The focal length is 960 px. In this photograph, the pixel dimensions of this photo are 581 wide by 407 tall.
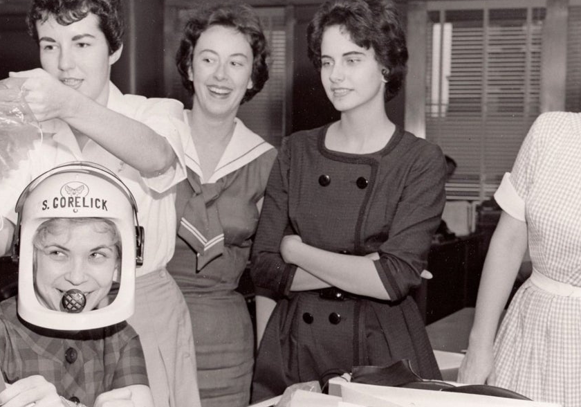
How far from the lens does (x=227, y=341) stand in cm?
231

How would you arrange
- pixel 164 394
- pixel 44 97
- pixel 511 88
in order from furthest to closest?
1. pixel 511 88
2. pixel 164 394
3. pixel 44 97

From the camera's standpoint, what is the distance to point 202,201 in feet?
7.51

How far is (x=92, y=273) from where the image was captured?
1513 mm

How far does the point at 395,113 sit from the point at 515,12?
1305mm

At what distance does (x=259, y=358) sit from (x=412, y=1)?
251 inches

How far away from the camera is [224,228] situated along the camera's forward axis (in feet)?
7.55

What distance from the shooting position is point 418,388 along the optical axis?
4.84 feet

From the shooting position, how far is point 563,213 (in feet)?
6.43

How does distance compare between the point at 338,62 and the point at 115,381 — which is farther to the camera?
the point at 338,62

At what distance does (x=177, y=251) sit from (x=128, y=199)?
0.78m

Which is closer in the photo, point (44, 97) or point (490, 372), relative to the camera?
point (44, 97)

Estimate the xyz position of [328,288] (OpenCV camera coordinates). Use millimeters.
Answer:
(88, 196, 2199)

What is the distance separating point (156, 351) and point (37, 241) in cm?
60

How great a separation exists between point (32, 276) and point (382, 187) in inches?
36.3

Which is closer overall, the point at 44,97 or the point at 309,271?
the point at 44,97

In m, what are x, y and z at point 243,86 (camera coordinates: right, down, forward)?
(-0.12, -0.29, 2.35)

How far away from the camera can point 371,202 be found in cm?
216

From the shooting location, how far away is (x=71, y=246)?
1517 millimetres

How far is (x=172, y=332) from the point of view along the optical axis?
2078mm

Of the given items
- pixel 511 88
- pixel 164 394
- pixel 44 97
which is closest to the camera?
pixel 44 97

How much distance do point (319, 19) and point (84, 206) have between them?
968 mm

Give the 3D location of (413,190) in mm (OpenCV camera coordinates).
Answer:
(276, -30, 2154)
